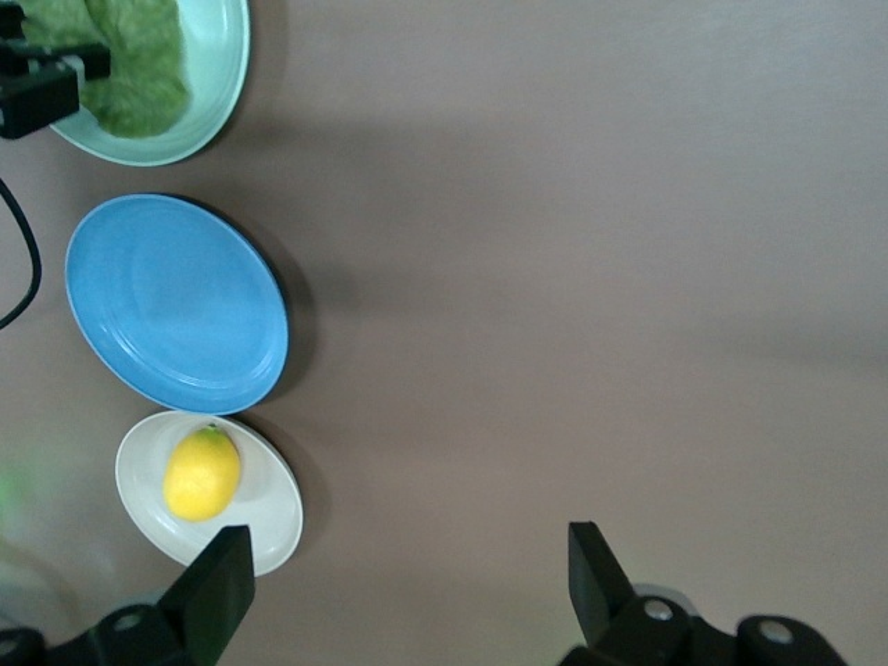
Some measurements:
If someone wants to set a spoon beside the lettuce on the side opposite the gripper, which side, right or left, in the camera's view should they use? Left
Quick one, camera's view: which side of the lettuce is closer to the gripper, right or left? Right
